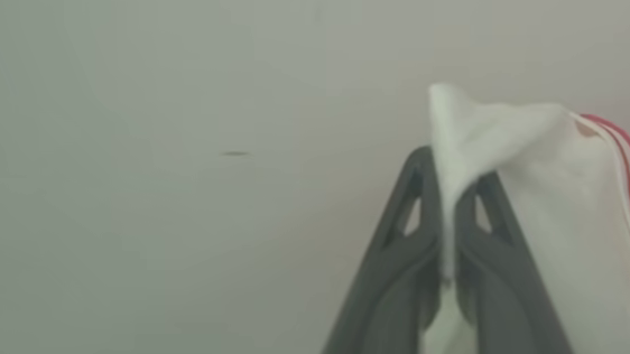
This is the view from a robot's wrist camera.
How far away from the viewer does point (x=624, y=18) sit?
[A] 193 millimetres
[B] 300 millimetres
B
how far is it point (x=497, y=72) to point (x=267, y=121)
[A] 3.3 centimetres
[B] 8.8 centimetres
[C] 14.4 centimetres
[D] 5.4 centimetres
C
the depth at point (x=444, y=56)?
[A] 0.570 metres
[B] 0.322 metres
B
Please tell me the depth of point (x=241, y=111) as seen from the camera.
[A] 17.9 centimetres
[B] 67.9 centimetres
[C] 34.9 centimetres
C
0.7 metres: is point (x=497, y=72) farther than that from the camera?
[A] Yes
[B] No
B
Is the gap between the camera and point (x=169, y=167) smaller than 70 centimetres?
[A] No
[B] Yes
B
